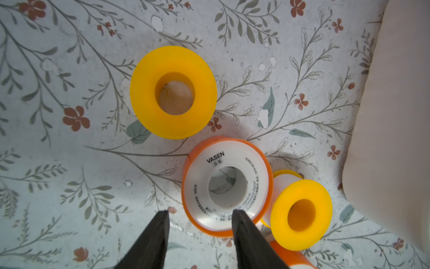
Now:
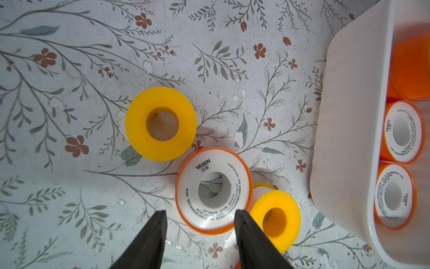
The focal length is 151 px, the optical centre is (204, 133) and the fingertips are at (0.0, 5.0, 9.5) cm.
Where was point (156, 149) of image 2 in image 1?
[166, 125]
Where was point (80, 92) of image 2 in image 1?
[76, 53]
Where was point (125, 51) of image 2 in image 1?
[129, 2]
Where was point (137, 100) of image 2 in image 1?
[144, 61]
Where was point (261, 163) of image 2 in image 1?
[287, 147]
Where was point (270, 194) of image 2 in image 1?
[299, 184]
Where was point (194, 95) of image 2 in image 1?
[213, 62]
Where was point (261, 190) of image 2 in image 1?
[286, 179]
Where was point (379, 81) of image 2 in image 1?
out of view
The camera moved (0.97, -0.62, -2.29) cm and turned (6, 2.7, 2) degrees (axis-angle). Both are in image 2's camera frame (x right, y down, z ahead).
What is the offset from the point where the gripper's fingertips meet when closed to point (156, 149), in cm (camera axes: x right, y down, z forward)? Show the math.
Same point in image 1: (166, 125)
Lens distortion: small
Without the rotation = (166, 125) rotated by (-6, -2.7, -2) degrees = (158, 142)
Shift in y = 142 - 149 = -7 px, too small to triangulate
Estimated depth: about 12.3 cm
Right of the camera = (x - centre x) * depth / focal length = (156 - 204) * 12.3 / 151 = -3.9 cm
Down from the camera = (y - centre y) * depth / focal length = (149 - 133) * 12.3 / 151 = 1.3 cm
Offset = (right, down, depth) - fingertips = (-3.9, 1.3, 12.3) - (0.0, 5.0, 9.5) = (-3.9, -3.7, 2.8) cm
Is that point where the fingertips would close? no
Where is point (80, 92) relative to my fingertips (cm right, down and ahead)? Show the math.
Same point in image 1: (76, 53)
Lens distortion: small
Without the rotation = (76, 53) rotated by (-6, -2.7, -2) degrees = (67, 74)
Shift in y = 74 - 92 = -18 px
Pixels from centre = 74 - 133 = -59 px
Depth = (focal length * move down - pixels from centre * move ahead) / shift = (151 * (-0.62) - (-59) * (-2.29)) / (-18) = (-93.62 - 135.11) / (-18) = -228.73 / (-18) = 12.7 cm
Right of the camera: about -10.5 cm
Down from the camera: about -3.2 cm
Offset = (right, down, depth) - fingertips = (-10.5, -3.2, 12.7) - (0.0, 5.0, 9.5) = (-10.5, -8.2, 3.2) cm
Is that point where the fingertips would close? no
